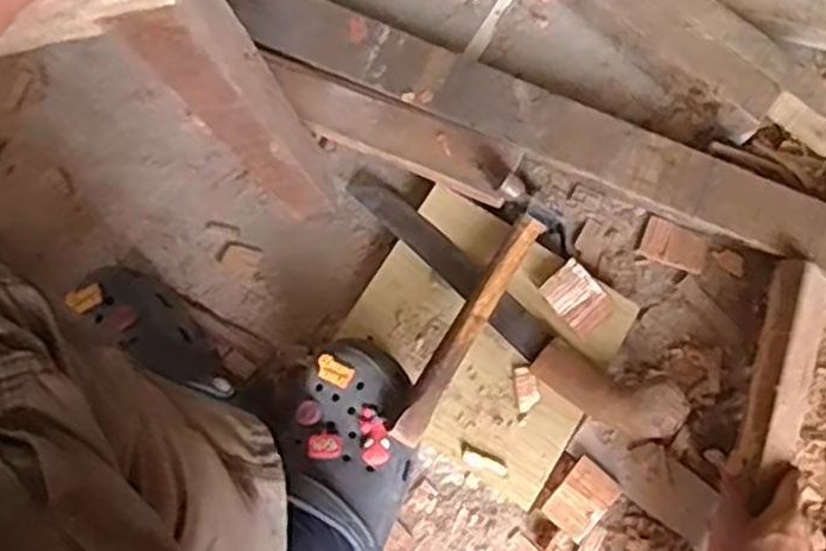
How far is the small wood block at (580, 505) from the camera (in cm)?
70.2
